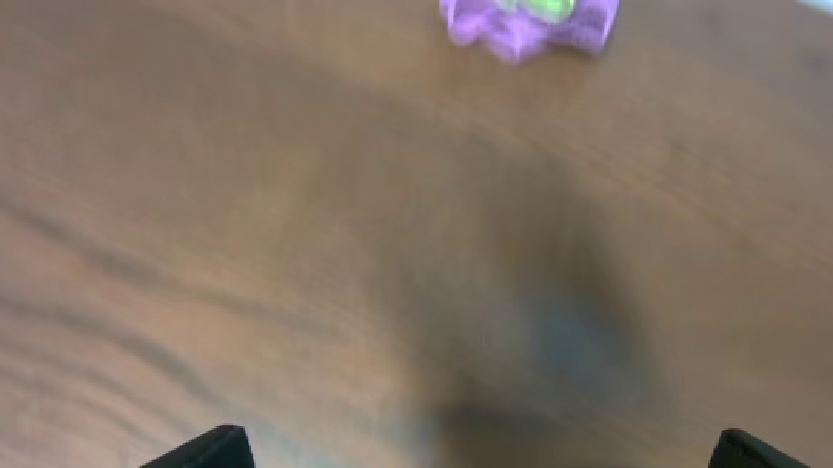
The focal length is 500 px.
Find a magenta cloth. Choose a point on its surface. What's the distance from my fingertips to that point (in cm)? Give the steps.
Where the fingertips would meet: at (471, 455), depth ~ 9.5 cm
Magenta cloth: at (515, 33), depth ~ 40.5 cm
Ahead = object depth - fingertip depth = 40.5 - 9.5 = 31.0 cm
Right of the fingertips ~ 3.2 cm
Down from the fingertips ~ -23.3 cm
Total distance = sqrt(ahead**2 + right**2 + down**2) = sqrt(31.0**2 + 3.2**2 + (-23.3)**2) = 38.9 cm
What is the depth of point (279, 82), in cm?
38.0
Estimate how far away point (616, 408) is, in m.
0.322
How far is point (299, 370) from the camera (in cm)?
30.1
